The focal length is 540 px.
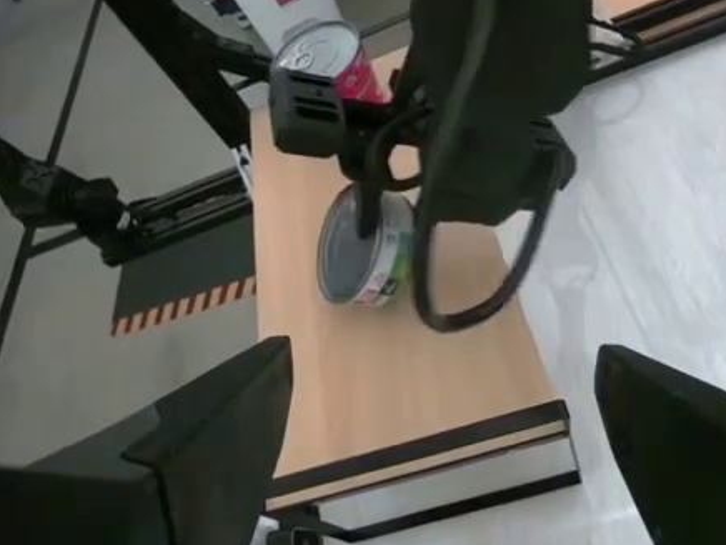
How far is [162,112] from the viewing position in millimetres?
2524

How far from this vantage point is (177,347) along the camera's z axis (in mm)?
1788

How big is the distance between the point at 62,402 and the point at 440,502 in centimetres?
178.0

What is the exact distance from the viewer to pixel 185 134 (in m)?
2.369

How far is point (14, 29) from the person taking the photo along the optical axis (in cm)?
369.3

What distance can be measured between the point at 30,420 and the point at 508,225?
1904mm

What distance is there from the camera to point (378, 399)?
35.9cm

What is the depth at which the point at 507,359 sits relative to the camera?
340mm

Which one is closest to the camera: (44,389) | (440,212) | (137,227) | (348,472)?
(440,212)

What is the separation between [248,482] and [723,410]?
70 mm

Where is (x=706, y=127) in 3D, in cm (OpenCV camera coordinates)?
(35.7, -15.0, 53.2)

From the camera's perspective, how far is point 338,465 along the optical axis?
1.104 feet

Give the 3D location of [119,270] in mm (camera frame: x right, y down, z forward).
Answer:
(-921, -6, 2105)

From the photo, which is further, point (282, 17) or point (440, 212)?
point (282, 17)

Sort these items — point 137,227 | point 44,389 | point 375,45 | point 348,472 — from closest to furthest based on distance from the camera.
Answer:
point 348,472 < point 375,45 < point 137,227 < point 44,389

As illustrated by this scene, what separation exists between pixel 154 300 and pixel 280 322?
1666 mm

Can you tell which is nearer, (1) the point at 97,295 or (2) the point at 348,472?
(2) the point at 348,472

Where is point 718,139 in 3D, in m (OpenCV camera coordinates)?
(0.361, -0.135, 0.520)

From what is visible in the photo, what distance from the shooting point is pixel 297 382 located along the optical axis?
388 millimetres

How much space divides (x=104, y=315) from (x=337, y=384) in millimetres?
1874

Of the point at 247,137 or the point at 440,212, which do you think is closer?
the point at 440,212

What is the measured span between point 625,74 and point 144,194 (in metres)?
2.056

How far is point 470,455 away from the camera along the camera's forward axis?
1.030 ft
